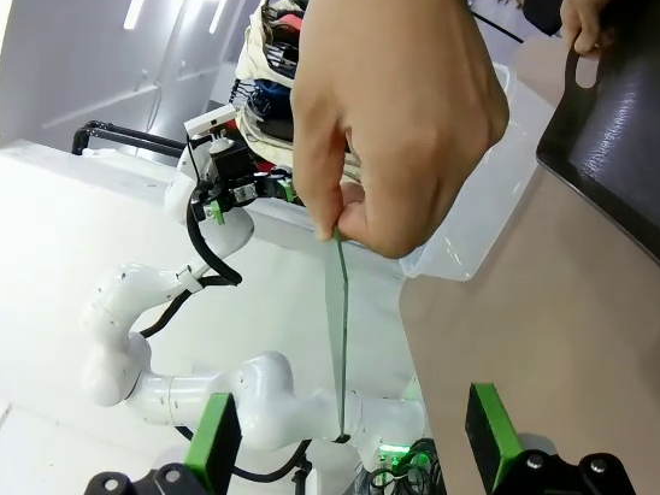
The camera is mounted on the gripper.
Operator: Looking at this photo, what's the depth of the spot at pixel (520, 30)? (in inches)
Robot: 93 inches.
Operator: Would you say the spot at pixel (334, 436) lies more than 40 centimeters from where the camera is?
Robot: Yep.
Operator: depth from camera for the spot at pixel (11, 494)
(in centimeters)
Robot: 191 centimeters.
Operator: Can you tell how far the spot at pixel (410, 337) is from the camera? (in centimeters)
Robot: 79 centimeters.
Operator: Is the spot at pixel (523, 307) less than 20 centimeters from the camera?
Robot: Nope.
